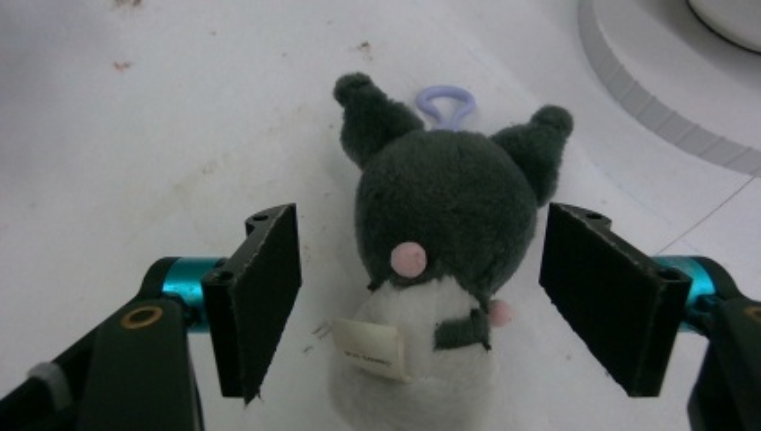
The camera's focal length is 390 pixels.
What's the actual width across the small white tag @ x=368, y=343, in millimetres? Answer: 15 mm
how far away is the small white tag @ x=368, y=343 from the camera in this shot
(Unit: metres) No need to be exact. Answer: 0.08 m
